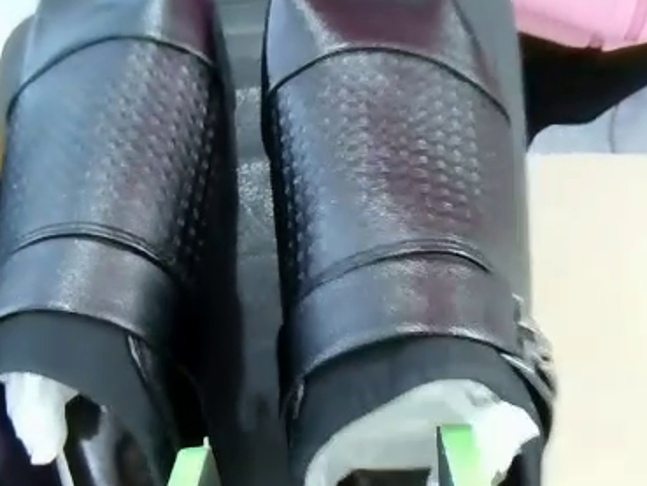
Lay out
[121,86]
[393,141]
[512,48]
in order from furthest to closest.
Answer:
1. [512,48]
2. [121,86]
3. [393,141]

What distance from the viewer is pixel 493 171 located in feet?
0.555

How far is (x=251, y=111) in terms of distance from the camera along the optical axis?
0.787ft

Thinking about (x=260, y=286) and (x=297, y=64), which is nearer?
(x=297, y=64)

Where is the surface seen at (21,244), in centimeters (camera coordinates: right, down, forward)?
(-8.5, -0.1, 16.5)

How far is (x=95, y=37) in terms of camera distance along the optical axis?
0.196 meters

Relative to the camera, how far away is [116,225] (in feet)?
0.552

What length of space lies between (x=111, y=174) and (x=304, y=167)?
55 millimetres

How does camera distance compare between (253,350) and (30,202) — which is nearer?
(30,202)

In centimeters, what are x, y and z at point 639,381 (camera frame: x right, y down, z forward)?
(17.1, 7.3, 31.0)

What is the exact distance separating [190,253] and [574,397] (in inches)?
8.94

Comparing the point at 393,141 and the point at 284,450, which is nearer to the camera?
the point at 393,141

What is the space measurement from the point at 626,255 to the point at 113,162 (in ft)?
0.901

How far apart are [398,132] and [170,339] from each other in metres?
0.082

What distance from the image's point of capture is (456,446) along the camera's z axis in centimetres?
11.4

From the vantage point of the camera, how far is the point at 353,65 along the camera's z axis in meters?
0.181

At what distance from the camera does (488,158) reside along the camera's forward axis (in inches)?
6.71

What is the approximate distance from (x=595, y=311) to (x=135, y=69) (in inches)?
10.20

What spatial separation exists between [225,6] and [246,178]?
2.78 inches

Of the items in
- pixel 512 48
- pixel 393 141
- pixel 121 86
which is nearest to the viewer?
pixel 393 141

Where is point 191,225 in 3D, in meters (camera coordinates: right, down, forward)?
(-0.039, -0.005, 0.186)

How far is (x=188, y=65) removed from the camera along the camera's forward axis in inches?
7.83

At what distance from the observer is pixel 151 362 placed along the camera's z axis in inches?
6.24
